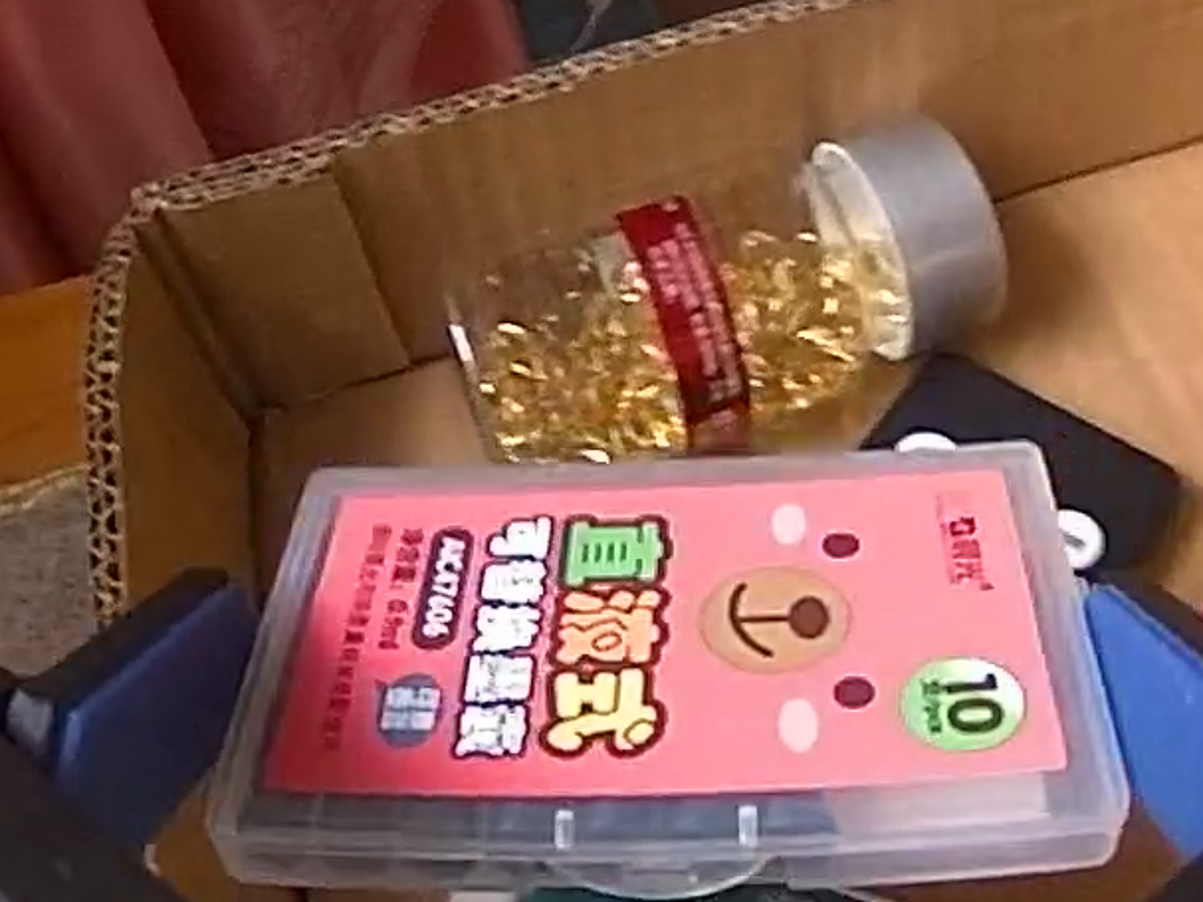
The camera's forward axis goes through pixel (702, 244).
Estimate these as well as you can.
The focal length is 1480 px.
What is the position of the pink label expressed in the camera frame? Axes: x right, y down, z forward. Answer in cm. 0.2, 3.8, 14.7
